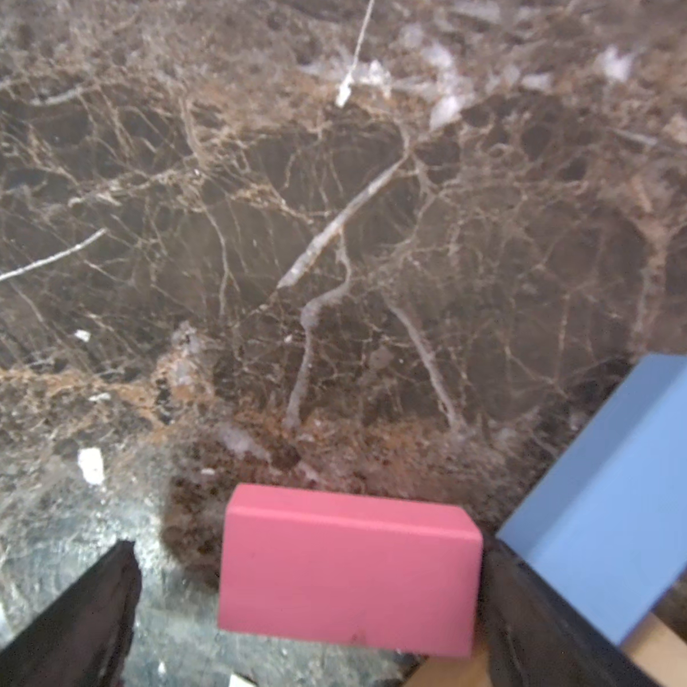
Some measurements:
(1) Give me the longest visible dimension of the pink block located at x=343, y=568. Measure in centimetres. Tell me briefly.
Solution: Roughly 6.0 centimetres.
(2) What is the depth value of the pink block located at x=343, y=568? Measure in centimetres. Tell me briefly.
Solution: Close to 8.9 centimetres.
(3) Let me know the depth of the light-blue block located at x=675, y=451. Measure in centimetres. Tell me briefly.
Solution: Somewhere near 9.0 centimetres.
